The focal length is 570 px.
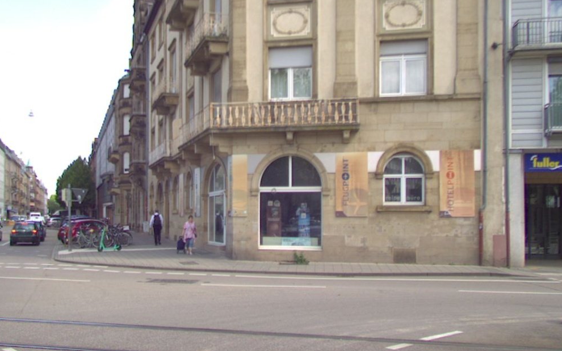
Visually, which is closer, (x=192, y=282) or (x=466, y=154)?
(x=192, y=282)

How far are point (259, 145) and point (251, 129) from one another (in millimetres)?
669

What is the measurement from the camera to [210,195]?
2501 centimetres

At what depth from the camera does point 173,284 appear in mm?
16047

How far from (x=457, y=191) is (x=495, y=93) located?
3.43 meters

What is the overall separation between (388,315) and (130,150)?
45781 millimetres

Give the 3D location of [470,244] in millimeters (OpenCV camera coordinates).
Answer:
(6261, 2285, 20075)

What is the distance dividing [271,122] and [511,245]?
29.3ft

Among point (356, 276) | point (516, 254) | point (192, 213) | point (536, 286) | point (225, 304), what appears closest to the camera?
point (225, 304)

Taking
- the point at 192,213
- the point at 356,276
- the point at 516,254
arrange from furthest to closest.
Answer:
the point at 192,213 > the point at 516,254 > the point at 356,276

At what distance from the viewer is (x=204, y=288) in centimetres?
1496

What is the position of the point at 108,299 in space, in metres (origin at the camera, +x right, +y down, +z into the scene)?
(-3.72, 2.60, 11.72)

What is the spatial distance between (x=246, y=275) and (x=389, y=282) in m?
4.51

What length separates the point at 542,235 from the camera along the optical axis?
27.7 metres

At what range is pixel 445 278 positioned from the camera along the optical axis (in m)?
18.2

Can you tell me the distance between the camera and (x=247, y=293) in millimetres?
13873

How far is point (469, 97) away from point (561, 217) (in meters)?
10.1

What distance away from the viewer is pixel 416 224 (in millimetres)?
20204

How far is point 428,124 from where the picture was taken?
2043 centimetres

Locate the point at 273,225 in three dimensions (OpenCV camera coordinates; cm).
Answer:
(-30, 179, 2080)

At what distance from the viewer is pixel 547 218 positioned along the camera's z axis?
80.3ft

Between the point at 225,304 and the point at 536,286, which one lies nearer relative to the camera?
the point at 225,304
